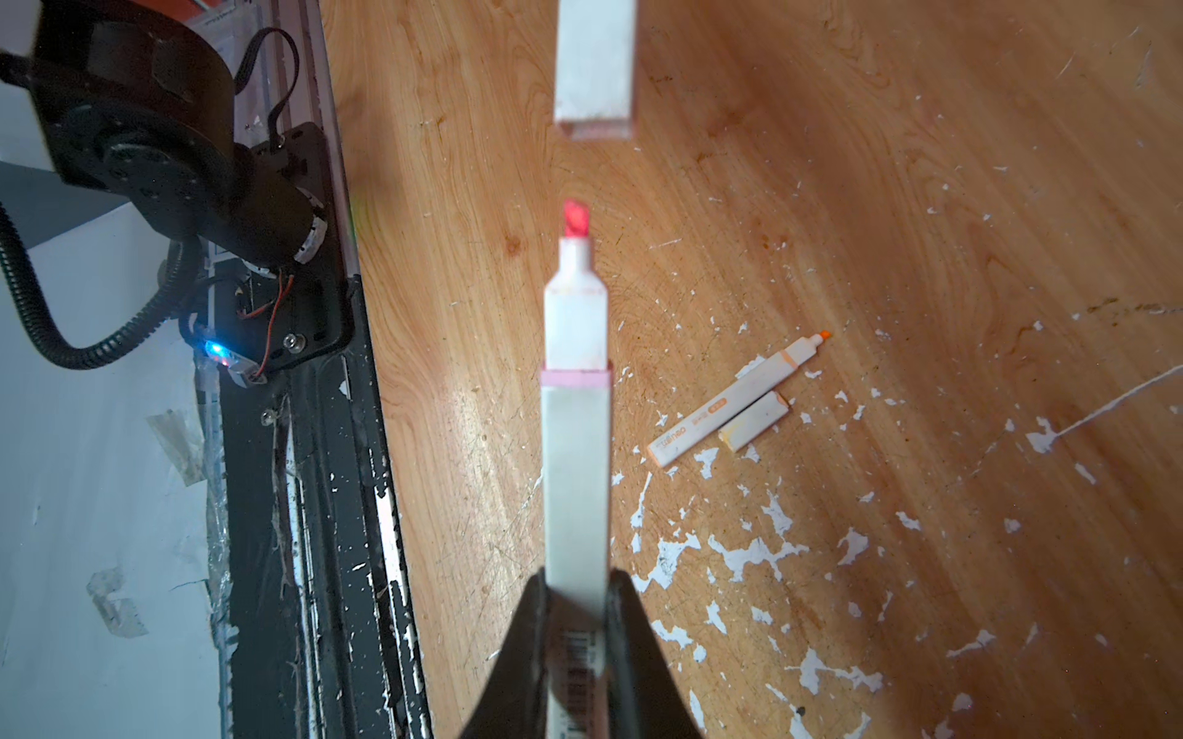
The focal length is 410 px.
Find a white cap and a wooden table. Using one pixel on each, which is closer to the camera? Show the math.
White cap: pixel (595, 69), depth: about 6.7 cm
Wooden table: pixel (832, 161), depth: about 26.8 cm
Compare the depths: 6.7 < 26.8
Answer: white cap
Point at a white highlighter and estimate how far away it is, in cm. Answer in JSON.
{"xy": [573, 448], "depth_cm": 7.7}
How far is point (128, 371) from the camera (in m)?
0.324
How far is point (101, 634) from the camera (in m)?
0.271
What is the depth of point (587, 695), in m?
0.085
